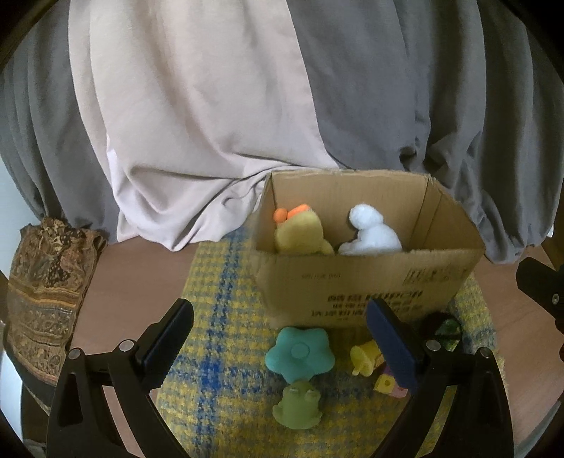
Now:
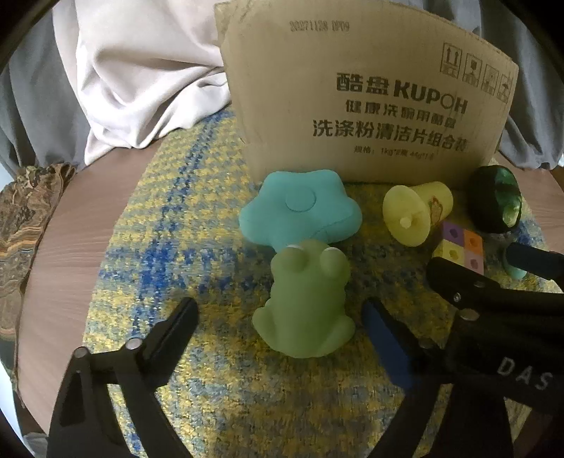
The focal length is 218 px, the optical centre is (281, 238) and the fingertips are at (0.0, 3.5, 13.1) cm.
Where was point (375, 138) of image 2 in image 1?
[351, 315]
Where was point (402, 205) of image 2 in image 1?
[359, 357]
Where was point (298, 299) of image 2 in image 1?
[294, 409]
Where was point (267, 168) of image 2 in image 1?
[281, 326]
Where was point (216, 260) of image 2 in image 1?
[250, 376]
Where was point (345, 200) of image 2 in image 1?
[326, 354]
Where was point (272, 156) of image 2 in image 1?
[284, 321]
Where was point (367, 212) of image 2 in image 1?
[341, 350]
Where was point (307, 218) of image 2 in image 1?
[303, 363]
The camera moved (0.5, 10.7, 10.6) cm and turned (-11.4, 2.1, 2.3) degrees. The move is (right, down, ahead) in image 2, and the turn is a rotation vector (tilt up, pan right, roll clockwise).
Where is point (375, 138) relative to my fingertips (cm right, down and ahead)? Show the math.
Same point in image 1: (351, 315)
Lens distortion: too large to triangulate
Estimated depth ≈ 13.1 cm
Right of the camera ≈ 6.6 cm
Down from the camera ≈ -7.0 cm
Offset = (right, down, depth) − fingertips = (6.6, -7.0, 13.1) − (0.0, 3.5, 13.1) = (6.6, -10.5, 0.0) cm
Would closing now pinch that exact spot? no
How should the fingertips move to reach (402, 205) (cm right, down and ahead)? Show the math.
Same point in image 1: (359, 357)
Lens distortion: too large to triangulate
Estimated depth ≈ 12.4 cm
Right of the camera ≈ 7.8 cm
Down from the camera ≈ -2.1 cm
Offset = (right, down, depth) − fingertips = (7.8, -2.1, 12.4) − (0.0, 3.5, 13.1) = (7.8, -5.6, -0.7) cm
Would closing now pinch that exact spot? no
